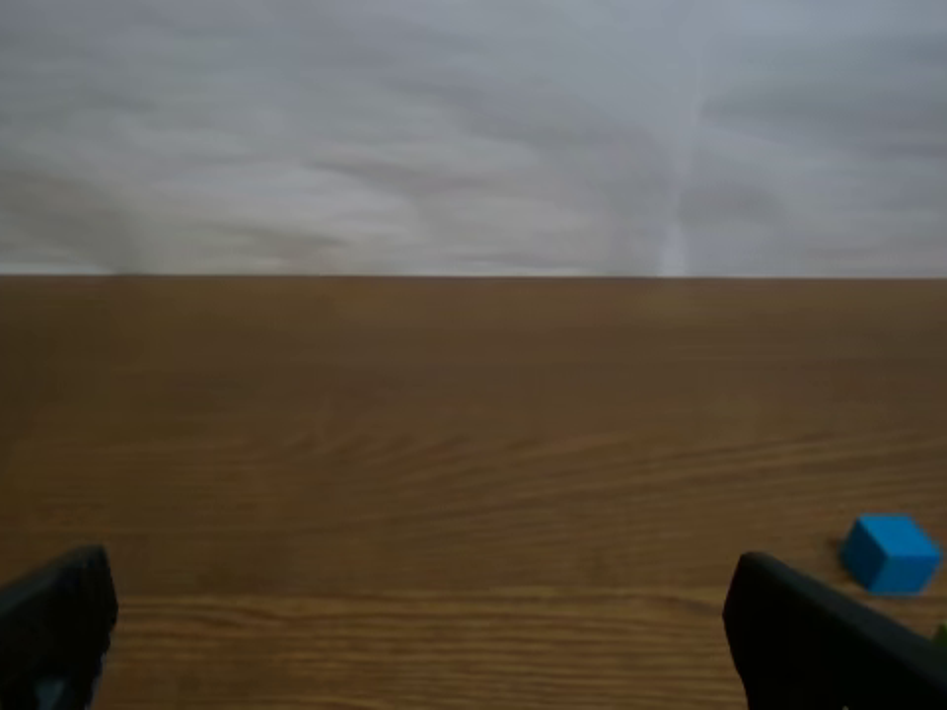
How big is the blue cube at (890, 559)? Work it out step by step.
Real size ≈ 3.9 cm
Endpoints: (890, 513), (890, 594)
Size in the image = 594 - 513 = 81 px
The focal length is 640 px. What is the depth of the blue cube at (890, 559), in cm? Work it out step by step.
Depth = focal length * real size / size in the image = 640 * 3.9 / 81 = 30.8 cm
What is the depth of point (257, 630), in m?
0.29
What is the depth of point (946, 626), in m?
0.27
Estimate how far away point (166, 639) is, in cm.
28.5
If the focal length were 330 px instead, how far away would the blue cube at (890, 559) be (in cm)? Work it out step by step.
Depth = focal length * real size / size in the image = 330 * 3.9 / 81 = 15.9 cm
